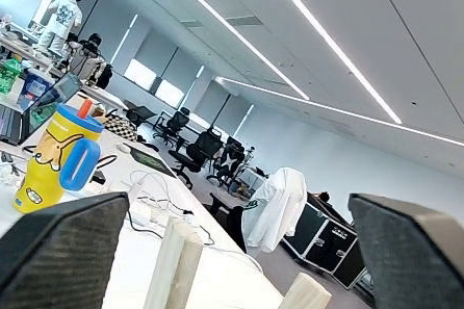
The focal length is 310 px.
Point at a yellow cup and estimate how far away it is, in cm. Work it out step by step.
Location: (67, 153)
Endpoints: (34, 153), (87, 180)
Size in pixels = √((87 - 34)² + (180 - 153)²) = 59 px
Physical size ≈ 10.8 cm
Distance from the camera = focal length × physical size / size in pixels = 310 × 10.8 / 59 = 56.7 cm
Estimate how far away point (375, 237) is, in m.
0.08
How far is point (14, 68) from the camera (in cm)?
121.4
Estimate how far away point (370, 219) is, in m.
0.08
